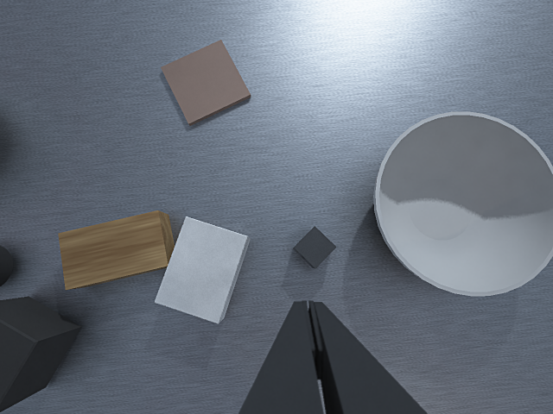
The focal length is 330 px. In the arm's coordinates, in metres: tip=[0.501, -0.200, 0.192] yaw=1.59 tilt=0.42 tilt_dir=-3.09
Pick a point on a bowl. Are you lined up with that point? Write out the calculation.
Bowl: at (467, 203)
Spot straight below the gripper: (292, 285)
Error right in the picture ≈ 0.156 m
Error up in the picture ≈ 0.073 m
Picture right, in the arm's axes = (cos(yaw), sin(yaw)) = (cos(1.59), sin(1.59)) = (-0.019, 1.000)
Picture up, in the arm's axes = (-sin(yaw), cos(yaw)) = (-1.000, -0.019)
Move = error right * picture right + error up * picture up = 0.156 * (-0.019, 1.000) + 0.073 * (-1.000, -0.019) = (-0.076, 0.155) m
Target = tip + move = (0.501, -0.200) + (-0.076, 0.155) = (0.425, -0.045) m
Distance to move = sqrt((-0.076)^2 + 0.155^2) = 0.173 m
Lined up (within 0.02 m)? 0.173 >= 0.02, so no
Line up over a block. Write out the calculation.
Block: at (202, 270)
Spot straight below the gripper: (292, 285)
Error right in the picture ≈ -0.072 m
Error up in the picture ≈ 0.013 m
Picture right, in the arm's axes = (cos(yaw), sin(yaw)) = (cos(1.59), sin(1.59)) = (-0.019, 1.000)
Picture up, in the arm's axes = (-sin(yaw), cos(yaw)) = (-1.000, -0.019)
Move = error right * picture right + error up * picture up = -0.072 * (-0.019, 1.000) + 0.013 * (-1.000, -0.019) = (-0.012, -0.072) m
Target = tip + move = (0.501, -0.200) + (-0.012, -0.072) = (0.489, -0.272) m
Distance to move = sqrt((-0.012)^2 + (-0.072)^2) = 0.073 m
Lined up before the move (within 0.02 m)? 0.073 >= 0.02, so no
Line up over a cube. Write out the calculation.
Cube: at (314, 247)
Spot straight below the gripper: (292, 285)
Error right in the picture ≈ 0.018 m
Error up in the picture ≈ 0.032 m
Picture right, in the arm's axes = (cos(yaw), sin(yaw)) = (cos(1.59), sin(1.59)) = (-0.019, 1.000)
Picture up, in the arm's axes = (-sin(yaw), cos(yaw)) = (-1.000, -0.019)
Move = error right * picture right + error up * picture up = 0.018 * (-0.019, 1.000) + 0.032 * (-1.000, -0.019) = (-0.032, 0.017) m
Target = tip + move = (0.501, -0.200) + (-0.032, 0.017) = (0.469, -0.183) m
Distance to move = sqrt((-0.032)^2 + 0.017^2) = 0.036 m
Lined up before the move (within 0.02 m)? 0.036 >= 0.02, so no
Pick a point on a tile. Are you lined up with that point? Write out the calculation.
Tile: at (206, 82)
Spot straight below the gripper: (292, 285)
Error right in the picture ≈ -0.081 m
Error up in the picture ≈ 0.189 m
Picture right, in the arm's axes = (cos(yaw), sin(yaw)) = (cos(1.59), sin(1.59)) = (-0.019, 1.000)
Picture up, in the arm's axes = (-sin(yaw), cos(yaw)) = (-1.000, -0.019)
Move = error right * picture right + error up * picture up = -0.081 * (-0.019, 1.000) + 0.189 * (-1.000, -0.019) = (-0.187, -0.085) m
Target = tip + move = (0.501, -0.200) + (-0.187, -0.085) = (0.314, -0.285) m
Distance to move = sqrt((-0.187)^2 + (-0.085)^2) = 0.205 m
Lined up (within 0.02 m)? 0.205 >= 0.02, so no
